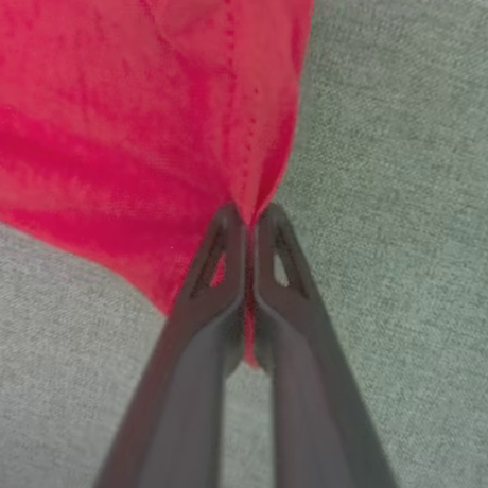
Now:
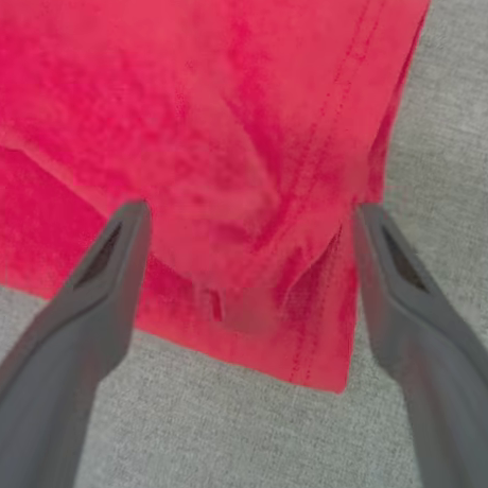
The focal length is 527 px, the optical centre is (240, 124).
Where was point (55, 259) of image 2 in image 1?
out of view
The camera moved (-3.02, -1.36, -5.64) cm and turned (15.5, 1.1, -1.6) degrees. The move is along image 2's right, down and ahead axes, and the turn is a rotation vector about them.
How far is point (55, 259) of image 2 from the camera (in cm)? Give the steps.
Same point in image 1: out of view, so can't triangulate
Depth by eye ≈ 17.6 cm
